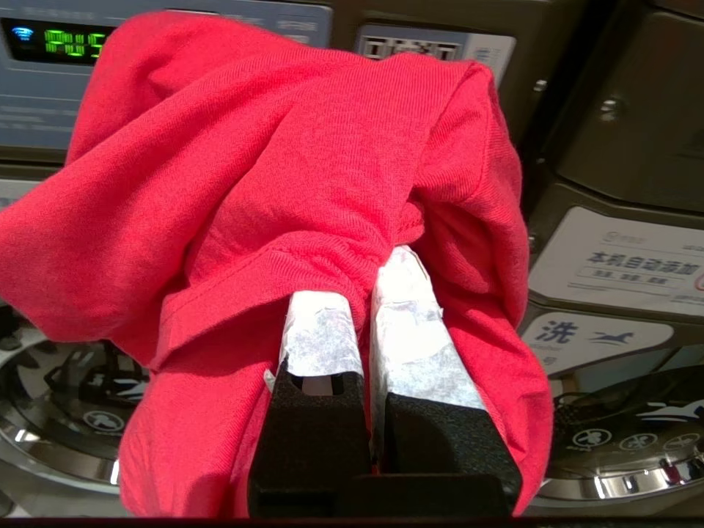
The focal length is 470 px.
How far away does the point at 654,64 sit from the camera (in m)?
0.32

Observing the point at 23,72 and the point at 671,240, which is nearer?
the point at 23,72

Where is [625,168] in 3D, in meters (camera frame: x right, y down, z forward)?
(0.203, -0.071, 0.371)

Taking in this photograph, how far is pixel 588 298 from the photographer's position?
47.6 cm

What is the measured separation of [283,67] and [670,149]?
0.33 metres

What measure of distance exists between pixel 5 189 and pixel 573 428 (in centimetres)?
74.7

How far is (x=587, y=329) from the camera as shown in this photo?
51.1cm

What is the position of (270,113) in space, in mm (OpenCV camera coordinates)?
(-24, -44, 139)

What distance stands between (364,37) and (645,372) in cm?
52.7

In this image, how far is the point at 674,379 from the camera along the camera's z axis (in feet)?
2.04

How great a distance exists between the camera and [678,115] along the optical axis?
1.104ft

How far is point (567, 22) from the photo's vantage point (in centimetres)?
32.0

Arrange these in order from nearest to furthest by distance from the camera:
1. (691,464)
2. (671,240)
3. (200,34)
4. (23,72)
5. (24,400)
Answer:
(200,34) < (23,72) < (671,240) < (24,400) < (691,464)

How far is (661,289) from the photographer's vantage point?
18.28 inches

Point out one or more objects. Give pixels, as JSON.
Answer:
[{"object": "clothes", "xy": [284, 147]}]

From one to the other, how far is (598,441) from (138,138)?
811mm

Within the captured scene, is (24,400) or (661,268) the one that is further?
(24,400)

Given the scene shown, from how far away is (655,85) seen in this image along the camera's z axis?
0.33 metres
